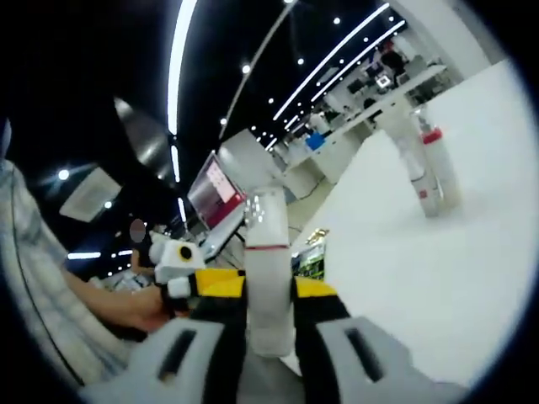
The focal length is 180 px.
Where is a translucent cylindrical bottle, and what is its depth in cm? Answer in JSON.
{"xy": [268, 269], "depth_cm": 10.1}
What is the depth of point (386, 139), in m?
0.670
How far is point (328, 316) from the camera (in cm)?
6.4
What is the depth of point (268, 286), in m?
0.098
